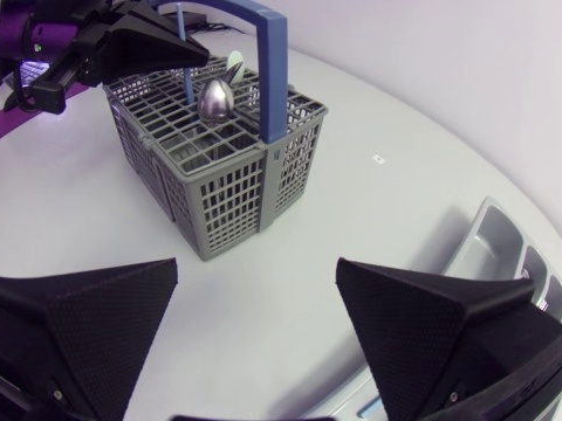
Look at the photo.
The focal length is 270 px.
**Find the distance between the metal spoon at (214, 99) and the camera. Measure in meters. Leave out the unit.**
0.182

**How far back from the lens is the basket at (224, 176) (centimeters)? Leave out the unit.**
17.8

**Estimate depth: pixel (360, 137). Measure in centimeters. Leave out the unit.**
41.6

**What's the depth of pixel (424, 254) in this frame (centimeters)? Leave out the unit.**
28.3

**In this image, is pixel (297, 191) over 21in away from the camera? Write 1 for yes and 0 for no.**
0

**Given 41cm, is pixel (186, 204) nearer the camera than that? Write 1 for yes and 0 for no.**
1

